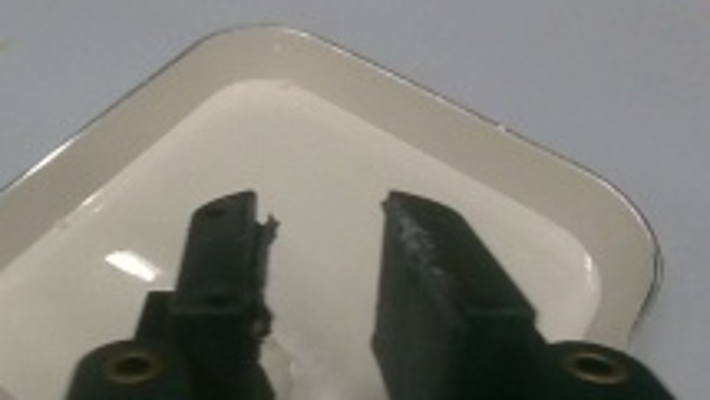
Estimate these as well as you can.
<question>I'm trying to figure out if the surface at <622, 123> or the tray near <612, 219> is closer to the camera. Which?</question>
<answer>the tray near <612, 219></answer>
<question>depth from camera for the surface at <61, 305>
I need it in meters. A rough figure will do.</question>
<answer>0.18 meters</answer>
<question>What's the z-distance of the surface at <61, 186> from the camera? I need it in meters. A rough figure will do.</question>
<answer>0.19 meters</answer>
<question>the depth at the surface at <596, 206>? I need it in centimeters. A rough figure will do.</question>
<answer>21 centimeters</answer>
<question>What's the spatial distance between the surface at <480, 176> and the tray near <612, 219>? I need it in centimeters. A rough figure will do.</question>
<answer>4 centimeters</answer>
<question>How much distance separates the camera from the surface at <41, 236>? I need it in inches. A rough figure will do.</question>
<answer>8 inches</answer>
